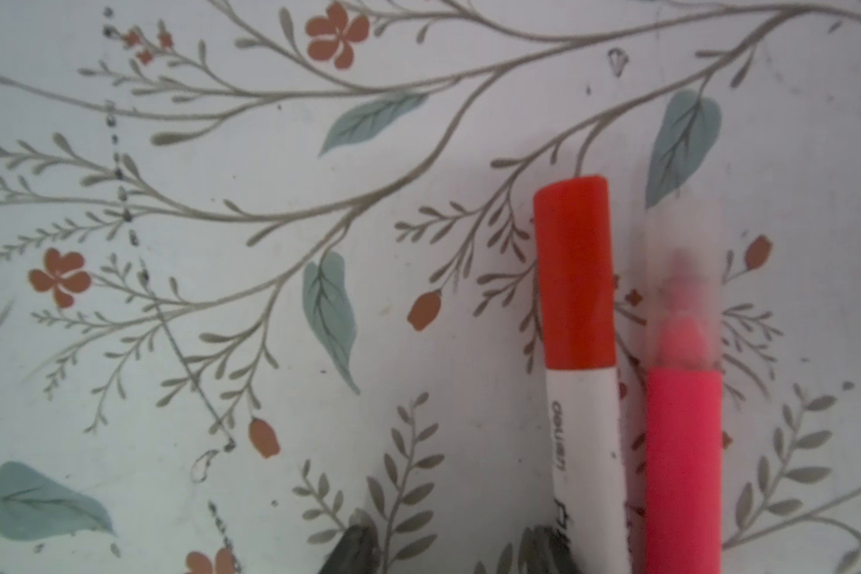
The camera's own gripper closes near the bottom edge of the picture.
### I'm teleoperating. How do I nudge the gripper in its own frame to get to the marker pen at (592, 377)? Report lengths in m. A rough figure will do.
It's 0.03 metres right, 0.04 metres up and 0.01 metres forward.

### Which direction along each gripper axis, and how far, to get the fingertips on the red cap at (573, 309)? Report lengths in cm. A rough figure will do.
In the end effector's own frame, reaching the red cap at (573, 309) takes a move of 3 centimetres right, 5 centimetres up and 1 centimetre forward.

